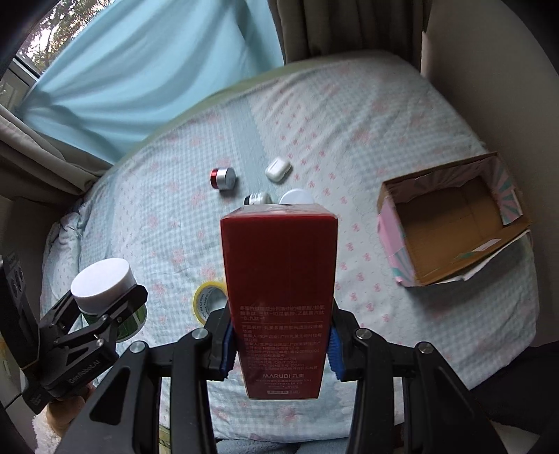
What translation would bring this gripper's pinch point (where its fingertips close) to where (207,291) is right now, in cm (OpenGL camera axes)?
(-15.1, -7.4, -29.0)

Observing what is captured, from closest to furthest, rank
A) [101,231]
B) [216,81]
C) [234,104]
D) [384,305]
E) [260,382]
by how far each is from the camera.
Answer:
[260,382] < [384,305] < [234,104] < [101,231] < [216,81]

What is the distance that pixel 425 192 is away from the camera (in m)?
0.348

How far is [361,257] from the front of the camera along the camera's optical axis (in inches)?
14.90

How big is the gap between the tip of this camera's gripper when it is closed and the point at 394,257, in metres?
0.293

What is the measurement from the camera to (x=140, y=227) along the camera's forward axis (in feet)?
1.806

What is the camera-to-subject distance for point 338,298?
0.372 meters

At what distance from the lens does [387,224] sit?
0.328 meters

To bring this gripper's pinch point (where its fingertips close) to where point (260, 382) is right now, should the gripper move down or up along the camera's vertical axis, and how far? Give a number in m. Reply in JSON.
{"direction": "down", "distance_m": 0.037}

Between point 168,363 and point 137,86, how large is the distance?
106.4 centimetres

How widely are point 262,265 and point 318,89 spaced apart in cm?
61.5

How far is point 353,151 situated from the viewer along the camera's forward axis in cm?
42.7

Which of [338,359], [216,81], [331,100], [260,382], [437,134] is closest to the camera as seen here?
[338,359]

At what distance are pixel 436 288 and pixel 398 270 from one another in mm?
93

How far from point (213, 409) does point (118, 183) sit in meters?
0.830

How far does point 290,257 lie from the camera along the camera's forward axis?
0.076 m

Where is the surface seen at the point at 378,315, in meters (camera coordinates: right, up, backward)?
(0.179, -0.140, -0.341)

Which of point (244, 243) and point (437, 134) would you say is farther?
point (437, 134)

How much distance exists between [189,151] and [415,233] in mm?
623

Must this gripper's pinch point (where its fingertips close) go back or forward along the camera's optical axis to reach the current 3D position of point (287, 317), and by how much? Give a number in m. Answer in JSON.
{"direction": "back", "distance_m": 0.048}

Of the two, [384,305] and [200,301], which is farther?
[200,301]

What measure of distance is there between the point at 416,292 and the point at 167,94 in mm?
1138

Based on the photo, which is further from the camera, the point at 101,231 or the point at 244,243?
the point at 101,231

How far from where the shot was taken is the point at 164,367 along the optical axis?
61 mm

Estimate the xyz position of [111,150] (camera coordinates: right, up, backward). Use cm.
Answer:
(-94.0, 49.3, -84.4)

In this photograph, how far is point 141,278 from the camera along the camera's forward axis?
1.658ft

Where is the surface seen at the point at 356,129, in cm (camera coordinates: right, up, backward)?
(18.1, 25.9, -43.7)
